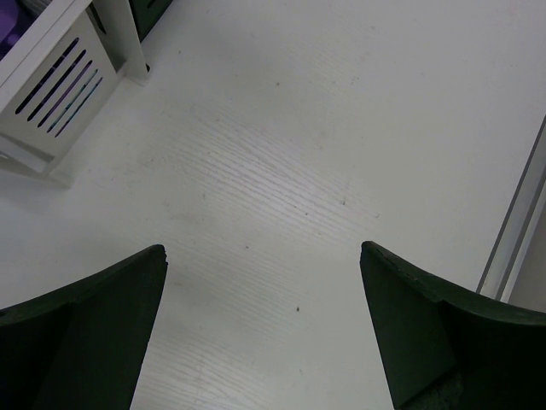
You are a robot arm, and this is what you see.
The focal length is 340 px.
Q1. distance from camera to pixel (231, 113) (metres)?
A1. 0.292

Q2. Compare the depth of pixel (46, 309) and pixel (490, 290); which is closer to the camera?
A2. pixel (46, 309)

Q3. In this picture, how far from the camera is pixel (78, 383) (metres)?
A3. 0.083

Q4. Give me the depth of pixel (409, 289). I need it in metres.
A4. 0.095

